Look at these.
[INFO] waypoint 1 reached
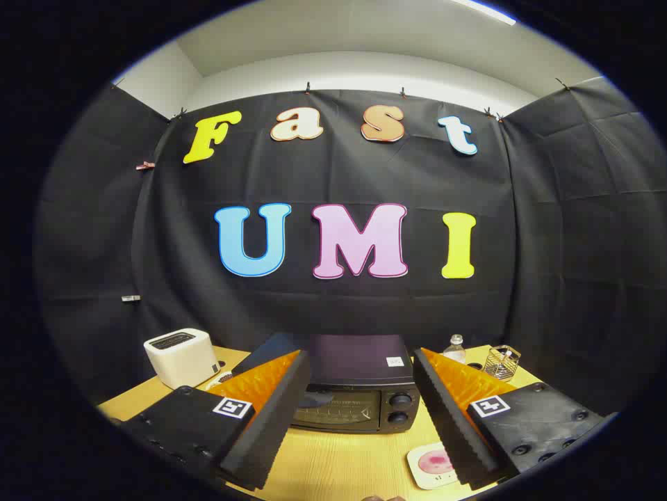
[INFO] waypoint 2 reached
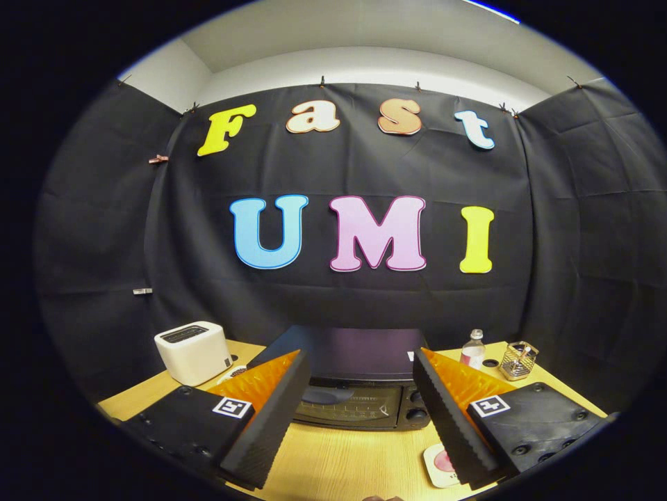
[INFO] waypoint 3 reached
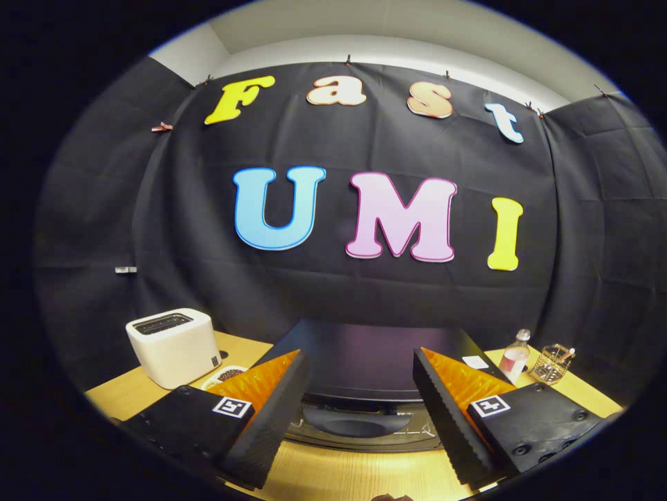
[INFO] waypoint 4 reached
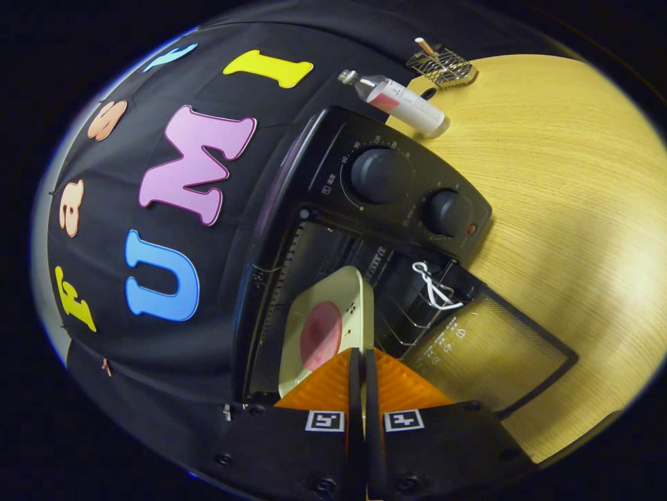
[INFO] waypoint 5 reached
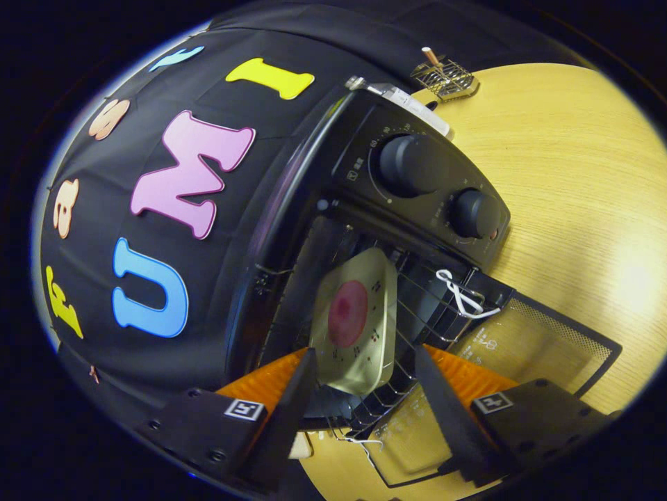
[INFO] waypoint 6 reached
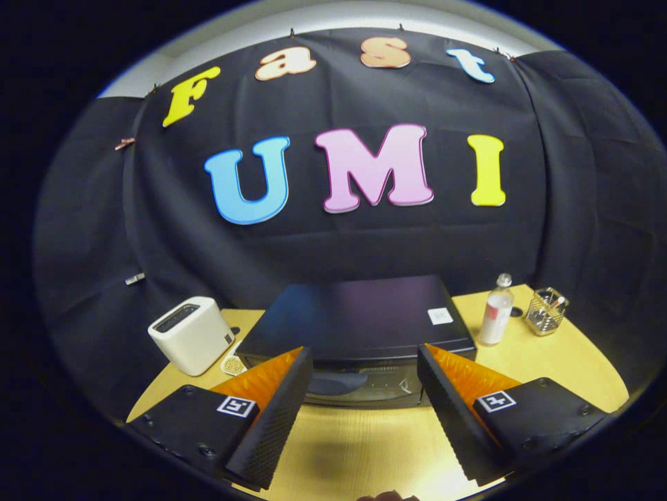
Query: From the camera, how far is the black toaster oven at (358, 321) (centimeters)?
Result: 32.3
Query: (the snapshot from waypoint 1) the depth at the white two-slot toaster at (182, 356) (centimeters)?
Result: 44.7
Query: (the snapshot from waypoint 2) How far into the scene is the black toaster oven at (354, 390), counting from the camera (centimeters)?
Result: 29.4
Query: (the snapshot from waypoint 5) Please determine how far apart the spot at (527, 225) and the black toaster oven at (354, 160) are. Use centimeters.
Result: 18.8
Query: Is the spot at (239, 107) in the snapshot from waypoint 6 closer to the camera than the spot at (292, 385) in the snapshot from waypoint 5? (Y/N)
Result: N
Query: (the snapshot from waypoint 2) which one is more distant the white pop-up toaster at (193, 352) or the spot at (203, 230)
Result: spot at (203, 230)
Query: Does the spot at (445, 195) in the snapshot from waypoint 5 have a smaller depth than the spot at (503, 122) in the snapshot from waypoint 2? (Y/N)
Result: Y
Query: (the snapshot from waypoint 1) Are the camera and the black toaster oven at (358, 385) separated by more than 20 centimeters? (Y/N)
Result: Y
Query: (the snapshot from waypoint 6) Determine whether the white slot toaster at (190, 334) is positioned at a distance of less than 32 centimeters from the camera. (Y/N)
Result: N
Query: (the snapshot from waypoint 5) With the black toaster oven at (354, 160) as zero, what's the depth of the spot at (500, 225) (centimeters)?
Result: 6.0
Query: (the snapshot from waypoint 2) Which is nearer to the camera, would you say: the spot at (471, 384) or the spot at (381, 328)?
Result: spot at (471, 384)
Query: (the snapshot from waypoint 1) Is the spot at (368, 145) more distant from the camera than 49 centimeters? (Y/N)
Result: Y
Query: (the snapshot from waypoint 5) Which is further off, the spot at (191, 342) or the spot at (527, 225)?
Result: spot at (191, 342)
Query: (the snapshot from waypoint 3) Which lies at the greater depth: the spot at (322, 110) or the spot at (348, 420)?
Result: spot at (322, 110)
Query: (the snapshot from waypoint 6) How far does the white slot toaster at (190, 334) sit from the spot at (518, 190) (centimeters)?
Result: 120.8
